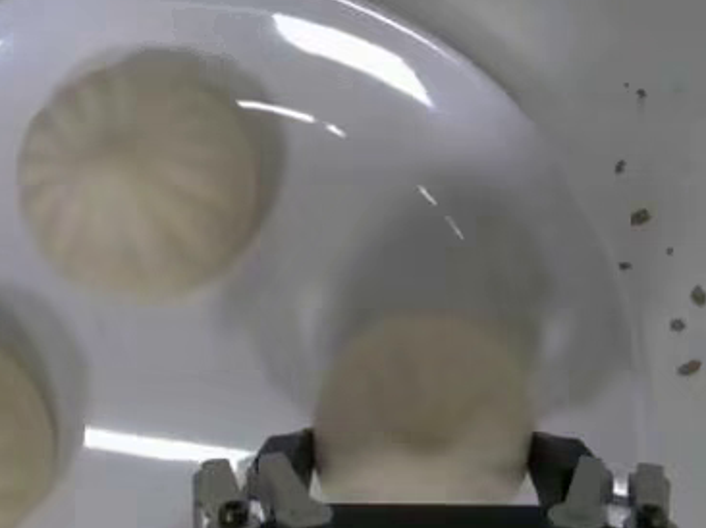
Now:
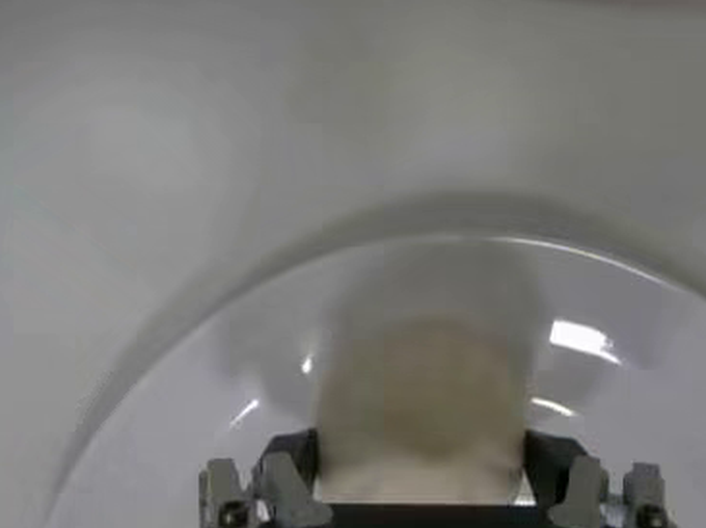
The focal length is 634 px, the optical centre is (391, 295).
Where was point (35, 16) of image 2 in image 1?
out of view
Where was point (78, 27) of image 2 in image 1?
out of view
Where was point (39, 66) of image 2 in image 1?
out of view
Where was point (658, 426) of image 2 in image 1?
[415, 191]
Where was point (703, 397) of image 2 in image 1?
[456, 160]
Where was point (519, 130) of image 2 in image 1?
out of view
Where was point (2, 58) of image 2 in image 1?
out of view
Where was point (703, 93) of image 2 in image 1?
out of view
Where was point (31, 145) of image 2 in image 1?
out of view
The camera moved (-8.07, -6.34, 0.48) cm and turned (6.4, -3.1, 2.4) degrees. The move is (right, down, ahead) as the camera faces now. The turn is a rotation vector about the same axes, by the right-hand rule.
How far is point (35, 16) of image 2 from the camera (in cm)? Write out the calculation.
Same point in image 1: out of view, so can't triangulate
Depth by eye ≈ 26.6 cm
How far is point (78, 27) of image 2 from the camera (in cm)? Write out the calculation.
Same point in image 1: out of view, so can't triangulate
Depth by eye ≈ 26.6 cm
